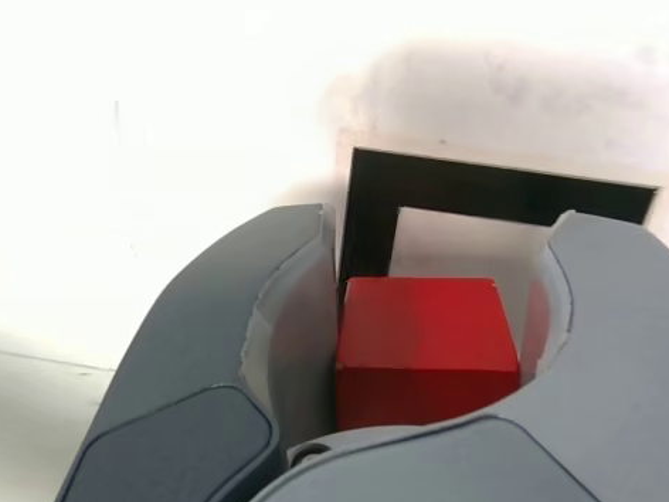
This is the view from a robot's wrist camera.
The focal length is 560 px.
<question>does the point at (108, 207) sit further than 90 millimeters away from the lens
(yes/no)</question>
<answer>Yes</answer>
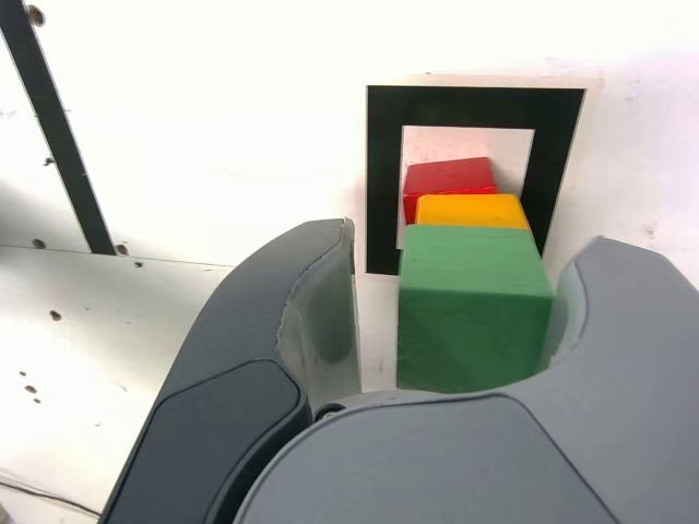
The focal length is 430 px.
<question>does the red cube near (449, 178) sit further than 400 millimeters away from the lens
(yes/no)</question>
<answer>No</answer>
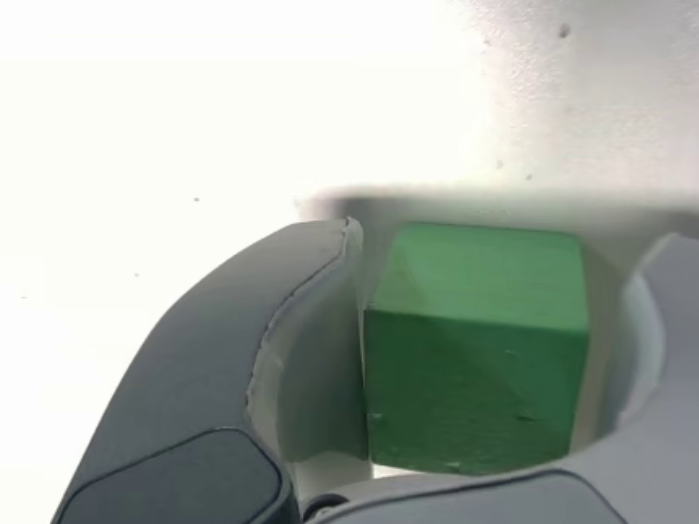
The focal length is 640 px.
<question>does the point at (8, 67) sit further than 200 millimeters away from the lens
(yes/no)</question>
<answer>No</answer>
